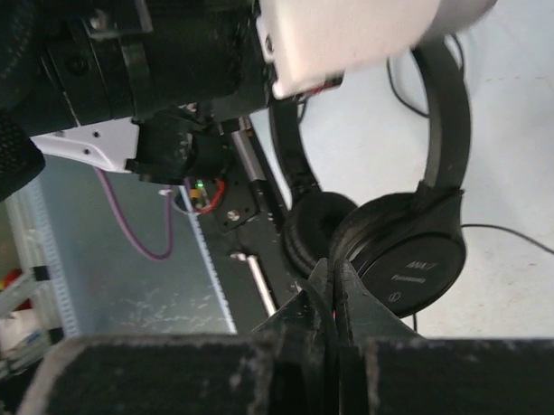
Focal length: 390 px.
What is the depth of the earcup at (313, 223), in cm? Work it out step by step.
Actual size ≈ 6.0 cm
Edge pixels: (291, 262), (333, 192)
Size in pixels = √((333 − 291)² + (262 − 192)²) = 82 px
Depth = focal length × actual size ÷ size in pixels = 390 × 6.0 ÷ 82 = 28.5 cm
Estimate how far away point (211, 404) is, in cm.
3.1
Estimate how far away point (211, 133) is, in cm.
51.1
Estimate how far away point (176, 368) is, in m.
0.03
